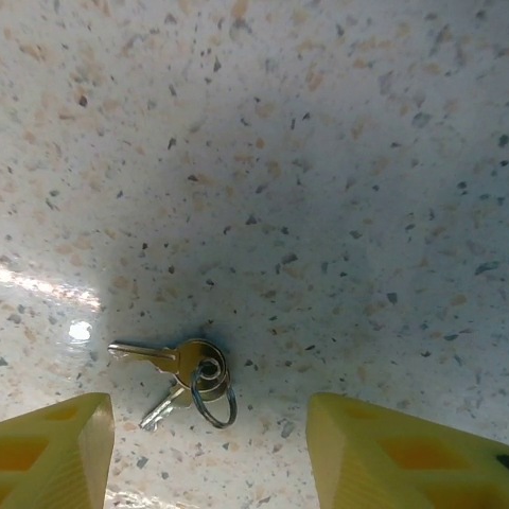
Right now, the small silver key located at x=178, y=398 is 0.7 in from the gripper tips.
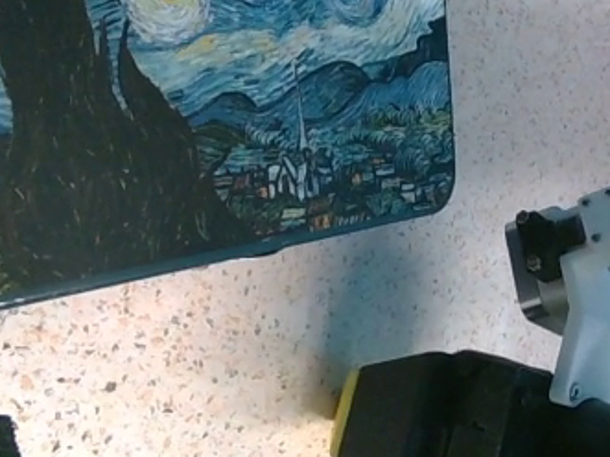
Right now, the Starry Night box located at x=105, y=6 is 4.0 in from the gripper tips.
